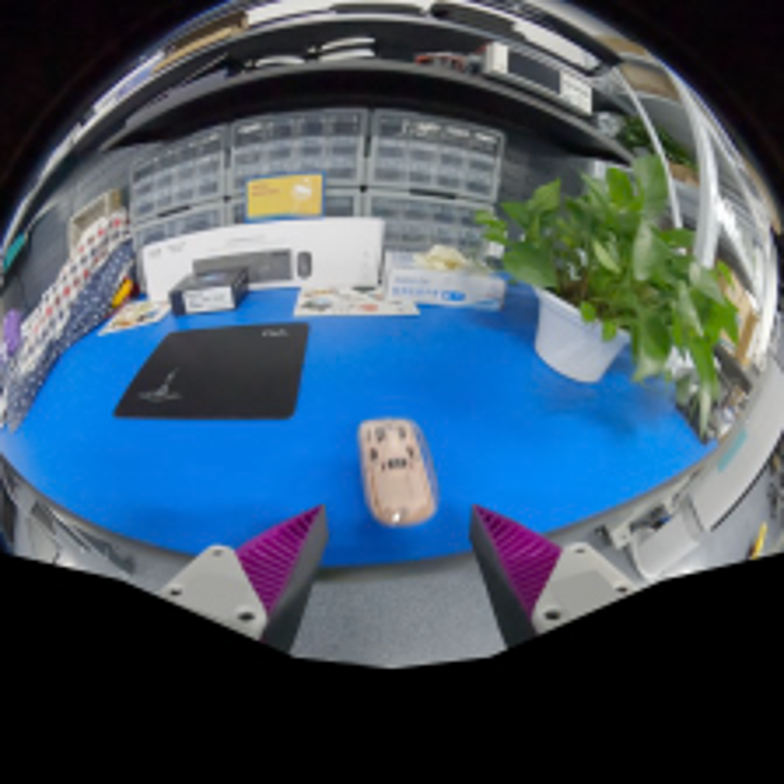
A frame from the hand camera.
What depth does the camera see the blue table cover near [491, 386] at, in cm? It's about 37.1cm away.
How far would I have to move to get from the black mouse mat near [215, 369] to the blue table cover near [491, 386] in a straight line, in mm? About 354mm, straight-line.
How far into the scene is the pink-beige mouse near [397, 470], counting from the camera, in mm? About 238mm from the camera.
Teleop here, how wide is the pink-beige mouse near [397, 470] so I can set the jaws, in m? Just about 0.057m.
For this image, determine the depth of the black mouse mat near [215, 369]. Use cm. Maybe 34.8cm.
